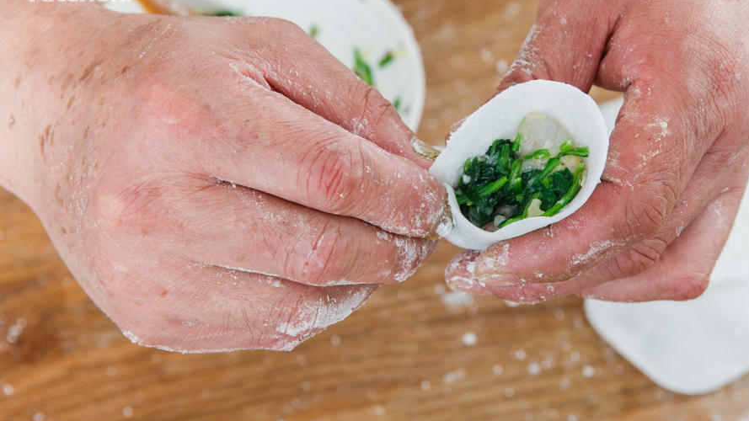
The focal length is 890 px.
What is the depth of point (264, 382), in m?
0.408
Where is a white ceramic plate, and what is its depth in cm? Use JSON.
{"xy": [303, 4], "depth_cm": 44.2}
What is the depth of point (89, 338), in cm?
41.3
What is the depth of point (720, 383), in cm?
40.9
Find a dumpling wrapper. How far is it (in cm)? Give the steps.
Location: (505, 127)
Endpoints: (440, 233), (590, 97)
Size in pixels = √((590 − 440)² + (233 − 97)²) = 202 px
Actual size ≈ 6.8 cm
Distance = focal length × actual size / size in pixels = 890 × 6.8 / 202 = 30.0 cm
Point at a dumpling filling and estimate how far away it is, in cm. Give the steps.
Location: (521, 175)
Endpoints: (461, 209), (585, 146)
Size in pixels = √((585 − 461)² + (209 − 146)²) = 139 px
Actual size ≈ 4.8 cm
Distance = focal length × actual size / size in pixels = 890 × 4.8 / 139 = 30.7 cm
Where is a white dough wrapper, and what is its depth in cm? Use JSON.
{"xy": [701, 331], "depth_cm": 42.2}
